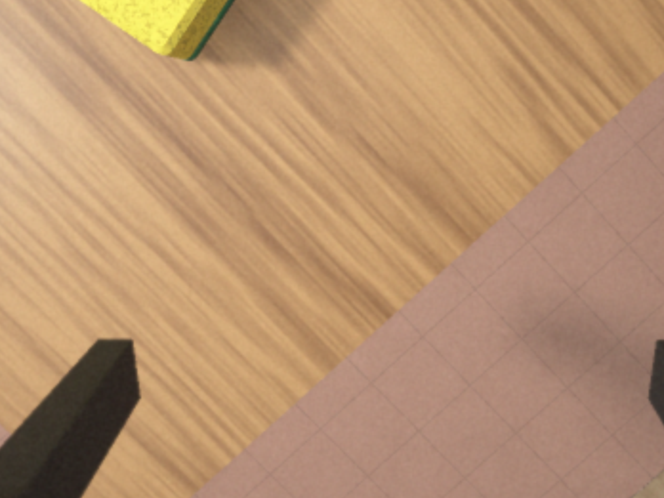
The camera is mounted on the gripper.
**Question:** Tell me the distance between the camera and pixel (180, 94). (in centimeters)
**Answer:** Approx. 20.7 cm.

**Question:** So how far away from us is pixel (241, 96) in this picture, in centimeters?
**Answer:** Approx. 20.6 cm.

**Question:** How far does pixel (661, 243) lie from the point of view of this shot, in centimeters?
**Answer:** Approx. 20.7 cm.

**Question:** How far does pixel (598, 145) lie from the point of view of this shot, in centimeters?
**Answer:** Approx. 20.2 cm.

**Question:** Tell me the distance from the viewpoint to pixel (531, 86). (in centimeters)
**Answer:** Approx. 19.9 cm.

**Question:** Based on this photo, what's the distance between pixel (241, 96) and pixel (661, 243), in centimeters?
**Answer:** Approx. 14.0 cm.

**Question:** How much distance lies between pixel (531, 86) and pixel (441, 258), point to point, in centimeters?
**Answer:** Approx. 6.0 cm.

**Question:** the depth at pixel (441, 258), in centimeters?
**Answer:** Approx. 21.3 cm.

